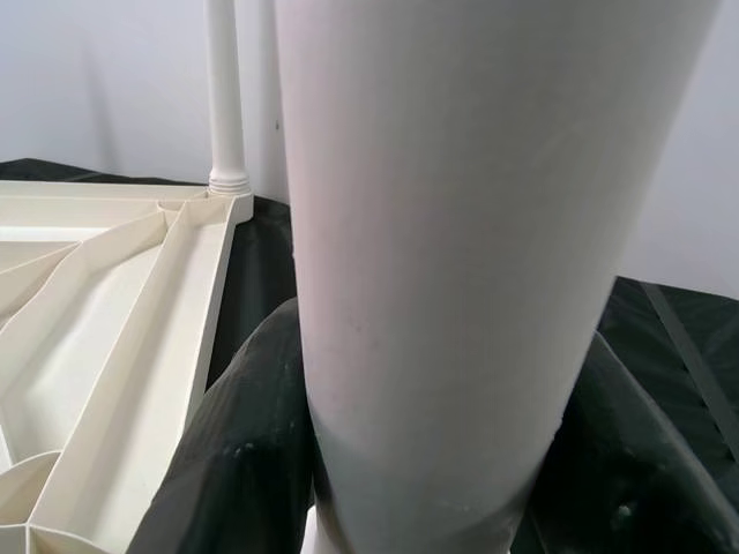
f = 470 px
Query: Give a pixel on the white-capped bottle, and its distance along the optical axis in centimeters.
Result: I don't see the white-capped bottle anywhere in the frame.
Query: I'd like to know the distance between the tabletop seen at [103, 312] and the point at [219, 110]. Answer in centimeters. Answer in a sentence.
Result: As the crow flies, the tabletop seen at [103, 312] to the point at [219, 110] is 27.3 centimeters.
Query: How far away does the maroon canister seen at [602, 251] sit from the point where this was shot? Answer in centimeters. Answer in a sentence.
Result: No maroon canister in view, so I can't say.
